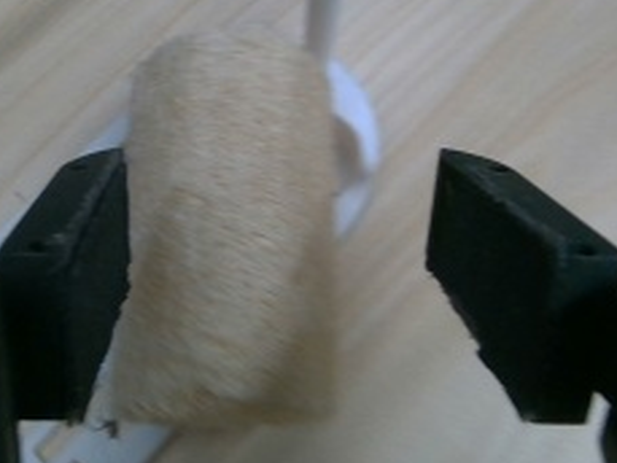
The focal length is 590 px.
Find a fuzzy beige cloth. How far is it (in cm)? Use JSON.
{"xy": [222, 332], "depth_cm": 11.9}
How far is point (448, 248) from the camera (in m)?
0.096
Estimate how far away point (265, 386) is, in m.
0.118
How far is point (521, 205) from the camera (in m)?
0.079
